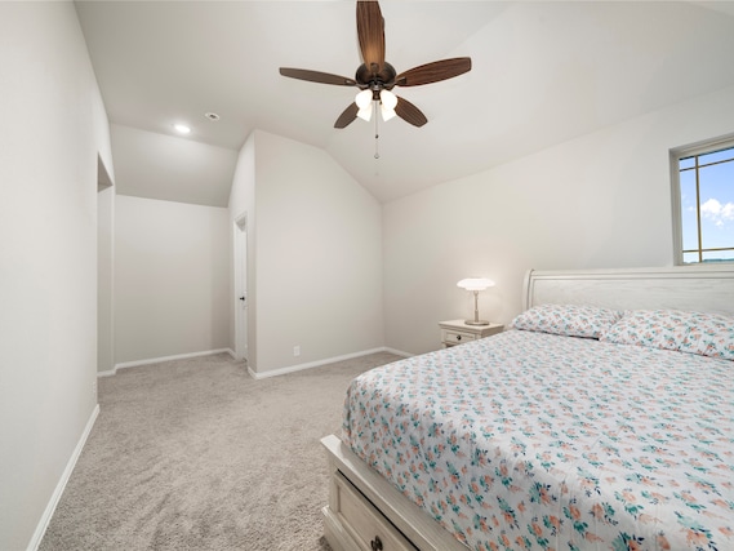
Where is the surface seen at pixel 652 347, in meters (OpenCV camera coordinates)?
(1.69, 0.43, 1.64)

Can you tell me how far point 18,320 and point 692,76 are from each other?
3.92 meters

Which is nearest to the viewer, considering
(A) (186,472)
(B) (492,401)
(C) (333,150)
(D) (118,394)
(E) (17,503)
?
(B) (492,401)

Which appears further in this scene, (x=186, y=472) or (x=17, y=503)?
(x=186, y=472)

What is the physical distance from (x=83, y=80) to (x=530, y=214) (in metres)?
3.87

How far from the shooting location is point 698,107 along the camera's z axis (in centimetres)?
189

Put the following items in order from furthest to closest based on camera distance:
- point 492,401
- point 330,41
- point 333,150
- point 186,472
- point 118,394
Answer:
point 333,150, point 118,394, point 330,41, point 186,472, point 492,401

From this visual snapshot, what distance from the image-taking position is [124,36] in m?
2.38

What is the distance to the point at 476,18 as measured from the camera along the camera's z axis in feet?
6.71

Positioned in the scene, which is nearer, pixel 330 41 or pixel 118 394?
pixel 330 41

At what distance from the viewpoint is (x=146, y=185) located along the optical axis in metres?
4.23

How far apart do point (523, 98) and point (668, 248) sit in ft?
5.30

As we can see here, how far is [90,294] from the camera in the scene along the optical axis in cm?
259

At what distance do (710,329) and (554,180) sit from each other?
1.65 meters

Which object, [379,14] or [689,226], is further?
[689,226]

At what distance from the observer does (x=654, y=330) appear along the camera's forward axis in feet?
5.51

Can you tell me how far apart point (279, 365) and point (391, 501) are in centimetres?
283

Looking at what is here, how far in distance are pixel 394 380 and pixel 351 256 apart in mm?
3133

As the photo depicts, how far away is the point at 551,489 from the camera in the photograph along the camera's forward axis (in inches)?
26.8

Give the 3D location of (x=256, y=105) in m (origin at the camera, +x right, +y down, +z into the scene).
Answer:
(-1.12, -1.75, 3.10)

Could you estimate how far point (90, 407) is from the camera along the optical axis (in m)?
2.51

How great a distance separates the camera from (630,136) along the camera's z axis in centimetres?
219

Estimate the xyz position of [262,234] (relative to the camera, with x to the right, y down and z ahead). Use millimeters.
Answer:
(-1206, -488, 3560)
